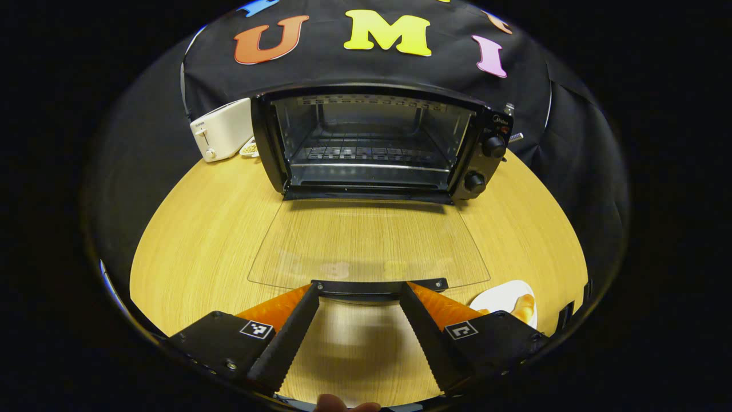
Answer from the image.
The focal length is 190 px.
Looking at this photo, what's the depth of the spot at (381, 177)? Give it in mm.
264

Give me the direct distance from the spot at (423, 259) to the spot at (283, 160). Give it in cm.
23.7

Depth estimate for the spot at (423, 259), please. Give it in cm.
21.6

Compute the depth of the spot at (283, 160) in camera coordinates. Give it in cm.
22.4

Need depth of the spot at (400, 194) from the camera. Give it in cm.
26.2

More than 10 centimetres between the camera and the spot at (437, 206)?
yes

